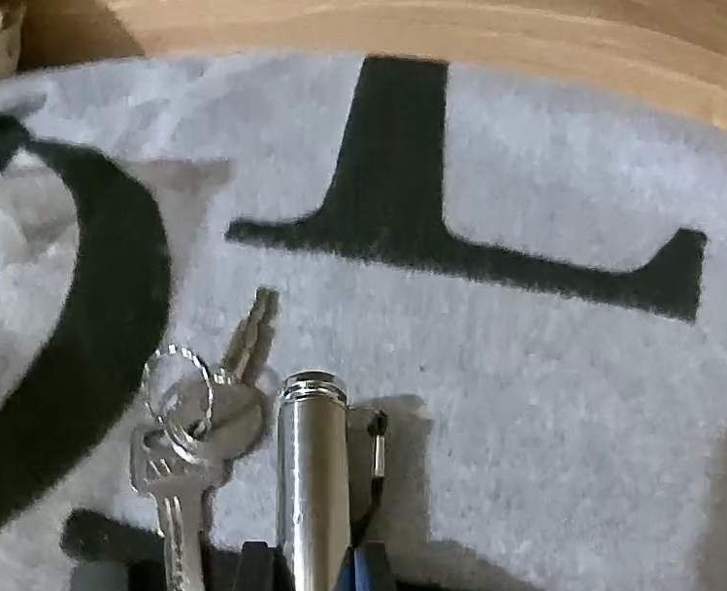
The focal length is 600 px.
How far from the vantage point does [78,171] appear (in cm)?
23.4

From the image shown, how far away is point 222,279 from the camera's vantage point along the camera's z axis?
0.638ft

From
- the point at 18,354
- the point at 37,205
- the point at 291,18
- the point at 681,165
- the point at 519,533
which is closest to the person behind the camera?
the point at 519,533

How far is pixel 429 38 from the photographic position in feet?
1.022

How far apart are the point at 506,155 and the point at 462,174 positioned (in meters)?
0.024

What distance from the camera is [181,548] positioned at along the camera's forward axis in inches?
5.13

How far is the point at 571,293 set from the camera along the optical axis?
20.1cm

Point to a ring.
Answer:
(192, 455)

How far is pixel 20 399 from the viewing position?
15.8 centimetres

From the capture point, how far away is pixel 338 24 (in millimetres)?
313

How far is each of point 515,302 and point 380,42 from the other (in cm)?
19.3

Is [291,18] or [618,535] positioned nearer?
[618,535]

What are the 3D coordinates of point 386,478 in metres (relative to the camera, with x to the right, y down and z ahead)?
(0.006, 0.047, 0.149)

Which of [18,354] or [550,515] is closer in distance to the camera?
[550,515]

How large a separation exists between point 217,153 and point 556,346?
154mm

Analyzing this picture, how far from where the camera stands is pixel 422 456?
15.5 centimetres

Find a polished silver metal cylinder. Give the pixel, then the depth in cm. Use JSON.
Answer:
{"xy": [313, 552], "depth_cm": 10.9}

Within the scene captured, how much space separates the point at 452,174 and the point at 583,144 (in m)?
0.067

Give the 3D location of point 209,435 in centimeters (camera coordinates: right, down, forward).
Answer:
(-4.1, 3.7, 15.3)
